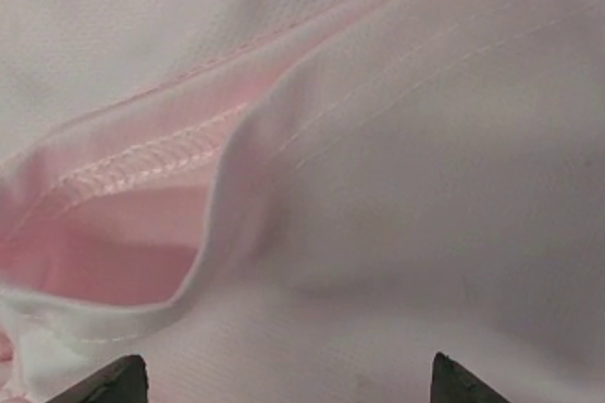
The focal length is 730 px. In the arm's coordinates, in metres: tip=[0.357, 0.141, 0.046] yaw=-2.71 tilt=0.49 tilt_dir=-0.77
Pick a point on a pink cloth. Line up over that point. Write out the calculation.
Pink cloth: at (285, 124)
Where the gripper would land: (316, 305)
Error right in the picture ≈ -0.007 m
Error up in the picture ≈ 0.044 m
Picture right, in the arm's axes = (cos(yaw), sin(yaw)) = (cos(-2.71), sin(-2.71)) = (-0.908, -0.418)
Picture up, in the arm's axes = (-sin(yaw), cos(yaw)) = (0.418, -0.908)
Move = error right * picture right + error up * picture up = -0.007 * (-0.908, -0.418) + 0.044 * (0.418, -0.908) = (0.025, -0.037) m
New position = tip + move = (0.357, 0.141) + (0.025, -0.037) = (0.382, 0.104) m
Distance to move = sqrt(0.025^2 + (-0.037)^2) = 0.045 m
Lined up to begin with (within 0.02 m)? 0.045 >= 0.02, so no
